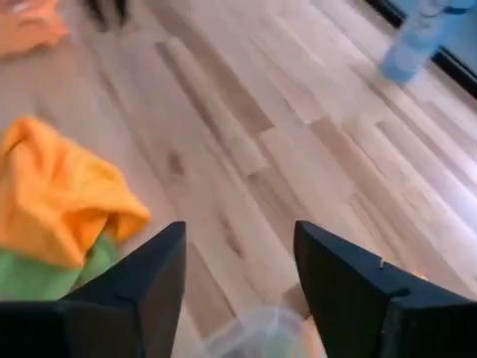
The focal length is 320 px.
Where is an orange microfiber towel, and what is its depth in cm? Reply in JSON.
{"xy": [57, 193], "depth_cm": 30.9}
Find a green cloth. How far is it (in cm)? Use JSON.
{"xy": [2, 276], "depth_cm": 30.8}
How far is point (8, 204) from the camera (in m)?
0.29
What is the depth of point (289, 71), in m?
0.52
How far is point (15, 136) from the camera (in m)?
0.33
